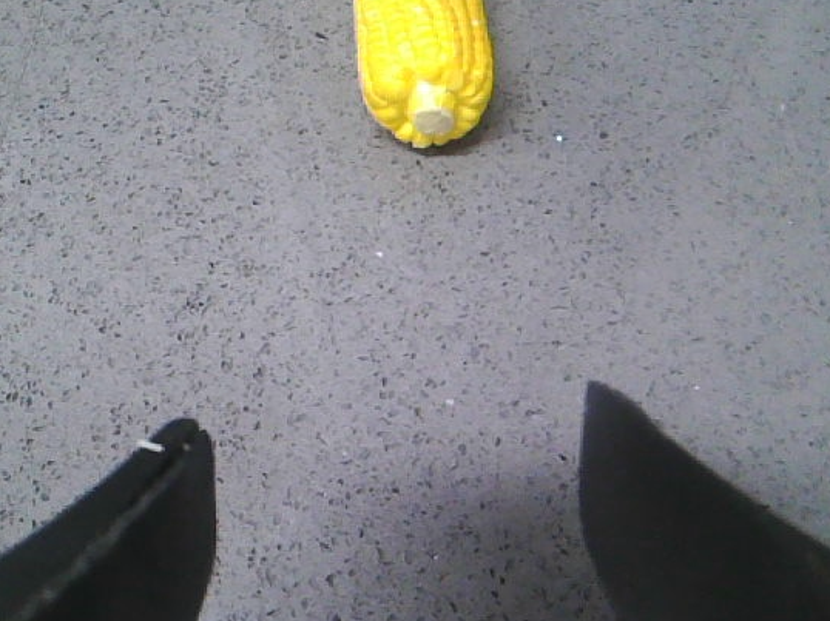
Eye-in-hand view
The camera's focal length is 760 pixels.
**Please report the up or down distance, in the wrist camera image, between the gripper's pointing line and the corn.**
The vertical component of the corn's offset from the gripper axis, in the wrist image, is 49 millimetres up.

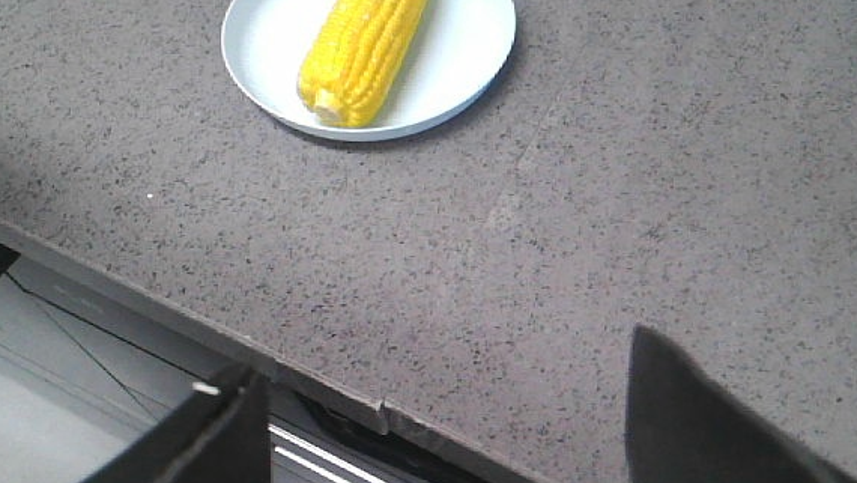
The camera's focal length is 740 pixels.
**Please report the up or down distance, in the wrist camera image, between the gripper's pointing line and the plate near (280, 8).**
The vertical component of the plate's offset from the gripper axis, in the wrist image, is 22 millimetres up.

